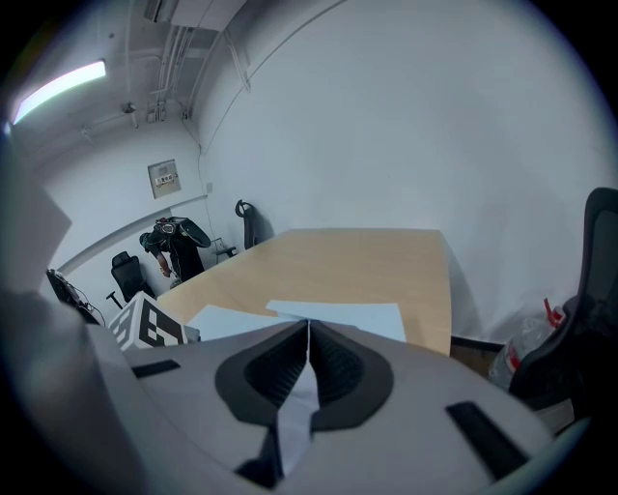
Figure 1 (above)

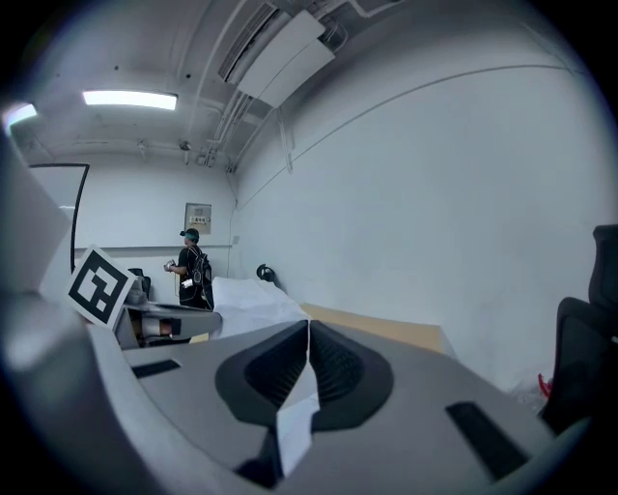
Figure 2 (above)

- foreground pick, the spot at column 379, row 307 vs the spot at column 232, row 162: the spot at column 379, row 307
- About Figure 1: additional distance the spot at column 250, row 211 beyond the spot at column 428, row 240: 875 mm
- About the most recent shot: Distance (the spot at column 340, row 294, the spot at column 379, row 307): 295 mm
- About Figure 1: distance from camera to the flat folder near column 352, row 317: 223 mm
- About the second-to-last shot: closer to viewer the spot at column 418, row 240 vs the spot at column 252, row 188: the spot at column 418, row 240
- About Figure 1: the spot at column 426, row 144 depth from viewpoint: 443 mm
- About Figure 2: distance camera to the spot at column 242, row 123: 1765 mm
